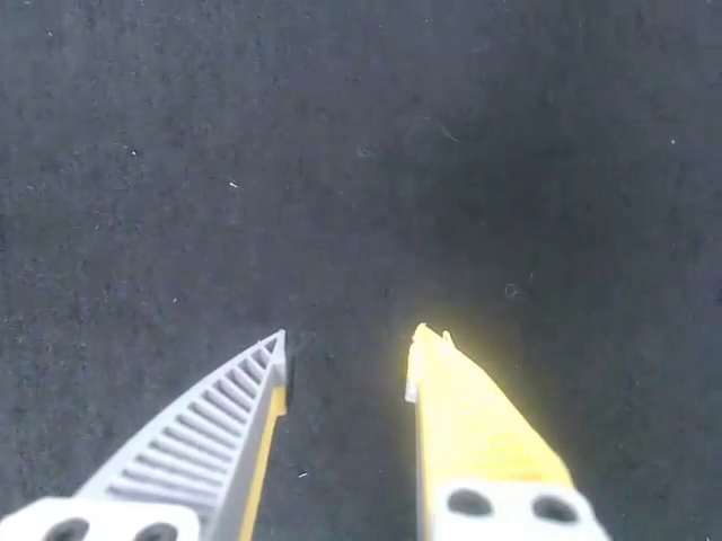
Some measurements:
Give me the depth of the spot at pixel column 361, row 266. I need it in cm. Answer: 24.4
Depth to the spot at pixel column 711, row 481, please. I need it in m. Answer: 0.265
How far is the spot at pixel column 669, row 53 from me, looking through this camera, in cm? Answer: 25.0
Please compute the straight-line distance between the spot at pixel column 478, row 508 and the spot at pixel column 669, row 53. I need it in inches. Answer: 10.3
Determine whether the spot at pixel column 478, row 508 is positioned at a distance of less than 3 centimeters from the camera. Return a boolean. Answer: false
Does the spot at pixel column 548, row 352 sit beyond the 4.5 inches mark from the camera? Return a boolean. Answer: true
